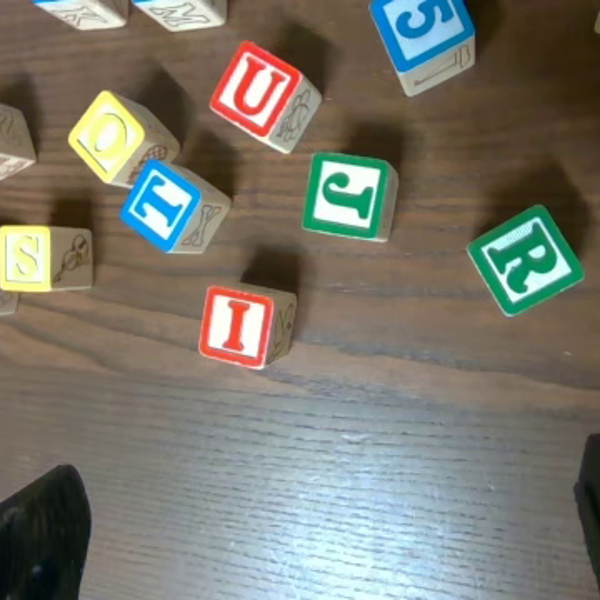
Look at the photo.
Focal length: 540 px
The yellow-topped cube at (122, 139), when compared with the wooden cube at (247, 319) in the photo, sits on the left.
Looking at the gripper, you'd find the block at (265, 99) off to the left in this shot.
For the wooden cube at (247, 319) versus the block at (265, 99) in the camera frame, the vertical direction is down.
